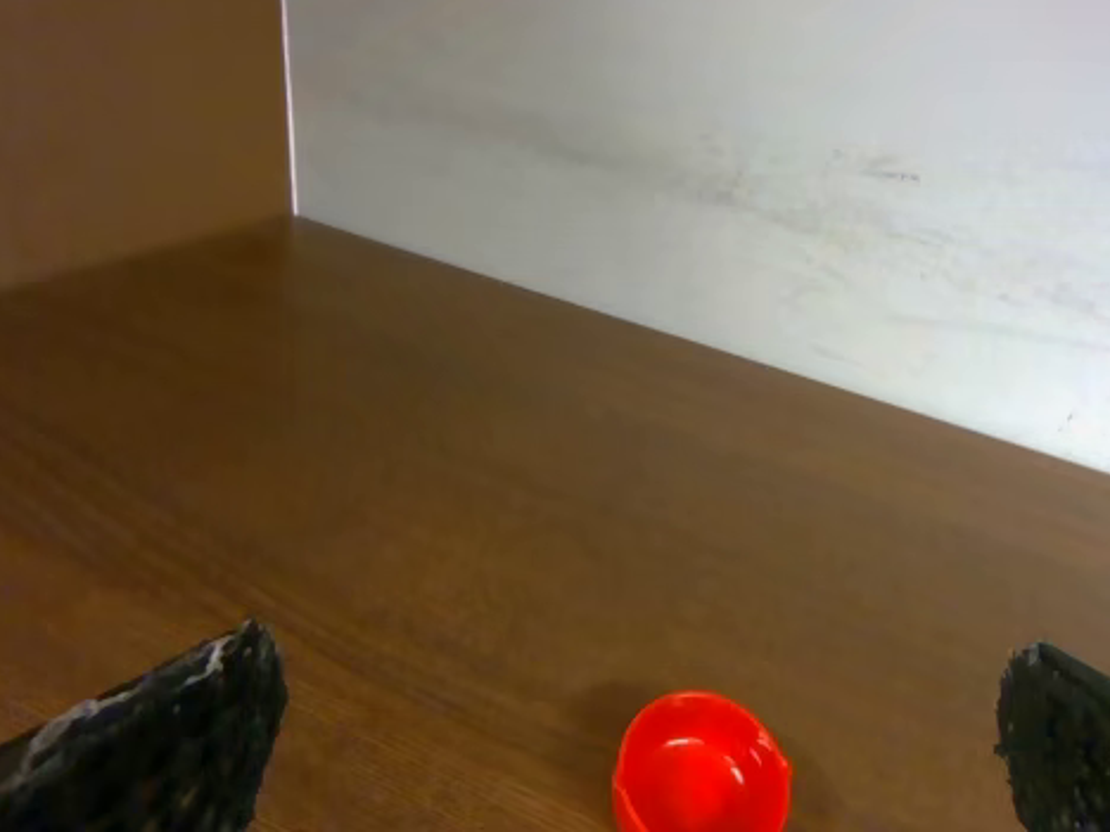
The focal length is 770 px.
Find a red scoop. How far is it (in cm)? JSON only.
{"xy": [705, 771], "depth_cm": 27.8}
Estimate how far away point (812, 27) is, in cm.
53.4
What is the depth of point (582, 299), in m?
0.67
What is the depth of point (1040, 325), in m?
0.56
